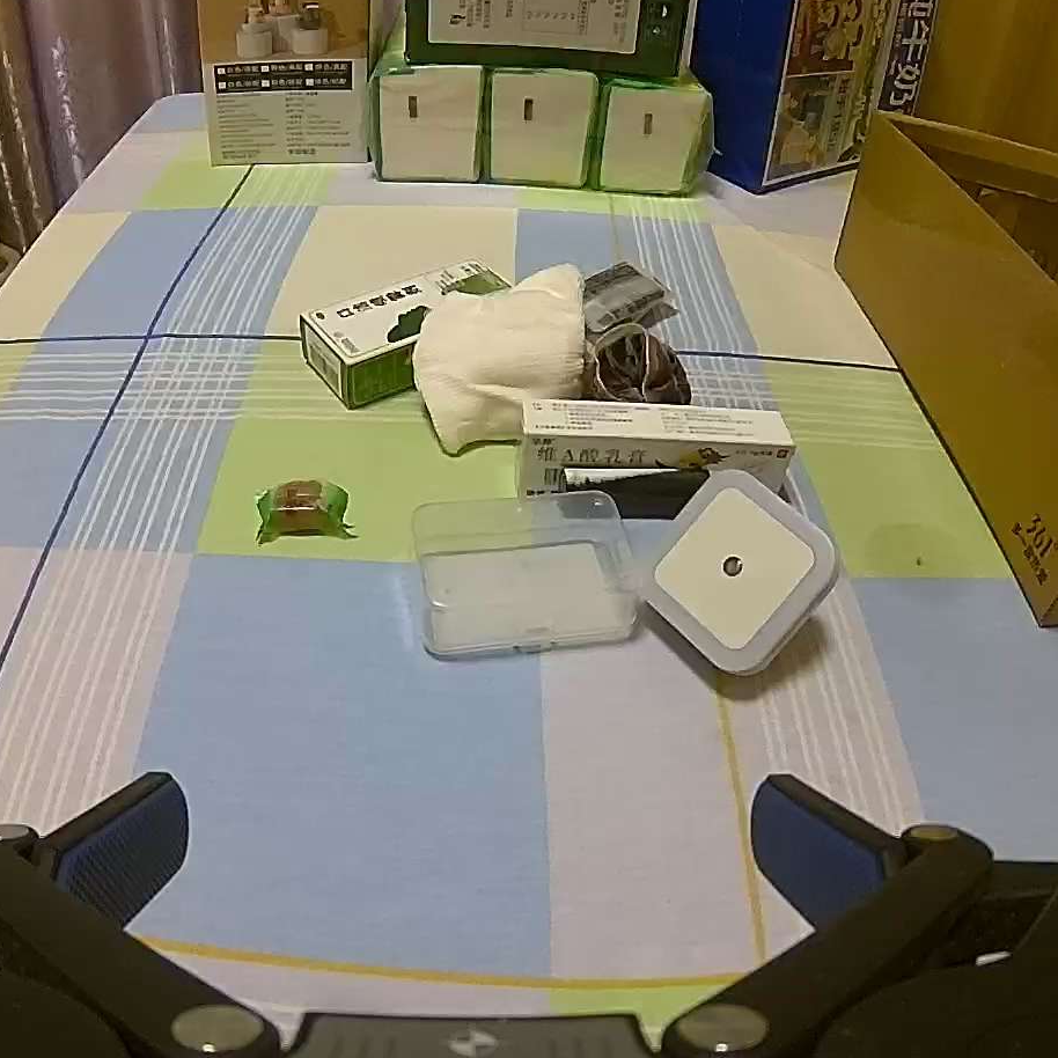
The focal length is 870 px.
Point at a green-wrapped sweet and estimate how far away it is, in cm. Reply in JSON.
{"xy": [301, 512], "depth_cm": 36.8}
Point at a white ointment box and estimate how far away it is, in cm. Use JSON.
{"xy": [654, 448], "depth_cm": 37.6}
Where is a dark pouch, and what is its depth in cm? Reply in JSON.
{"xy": [640, 370], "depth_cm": 39.7}
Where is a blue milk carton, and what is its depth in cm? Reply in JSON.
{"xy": [808, 46], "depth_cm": 55.7}
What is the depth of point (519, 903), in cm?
26.8
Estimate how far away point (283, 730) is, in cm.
30.8
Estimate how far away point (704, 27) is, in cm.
58.5
